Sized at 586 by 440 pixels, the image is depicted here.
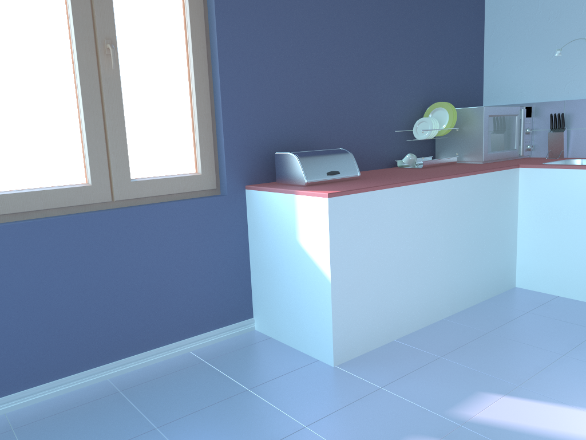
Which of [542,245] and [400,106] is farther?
[400,106]

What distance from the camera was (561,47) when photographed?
3.28m

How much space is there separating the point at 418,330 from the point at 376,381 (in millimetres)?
578

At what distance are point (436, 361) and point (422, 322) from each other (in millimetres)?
376

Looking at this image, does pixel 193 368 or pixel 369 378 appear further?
pixel 193 368

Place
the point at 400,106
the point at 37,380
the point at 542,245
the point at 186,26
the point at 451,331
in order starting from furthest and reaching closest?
the point at 400,106
the point at 542,245
the point at 451,331
the point at 186,26
the point at 37,380

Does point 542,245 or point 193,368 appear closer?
point 193,368

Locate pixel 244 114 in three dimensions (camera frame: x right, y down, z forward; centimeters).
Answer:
(-24, -51, 247)

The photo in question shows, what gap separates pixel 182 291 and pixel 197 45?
1130 mm

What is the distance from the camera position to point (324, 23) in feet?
8.92

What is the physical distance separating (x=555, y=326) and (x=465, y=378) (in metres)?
0.77

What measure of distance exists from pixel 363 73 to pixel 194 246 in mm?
1424

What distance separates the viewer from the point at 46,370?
6.60ft

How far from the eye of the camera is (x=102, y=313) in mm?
2130

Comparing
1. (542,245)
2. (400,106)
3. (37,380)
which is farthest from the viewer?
(400,106)

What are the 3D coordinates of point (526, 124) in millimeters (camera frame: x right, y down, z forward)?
(1578, -649, 3434)

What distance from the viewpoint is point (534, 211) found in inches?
117

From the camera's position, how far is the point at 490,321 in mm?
2604

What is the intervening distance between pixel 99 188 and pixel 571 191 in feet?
7.98

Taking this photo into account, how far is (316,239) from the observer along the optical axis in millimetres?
2144

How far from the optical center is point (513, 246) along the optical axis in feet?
10.0

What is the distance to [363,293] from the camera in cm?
225

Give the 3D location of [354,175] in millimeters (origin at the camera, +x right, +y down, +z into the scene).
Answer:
(307, -221, 2529)
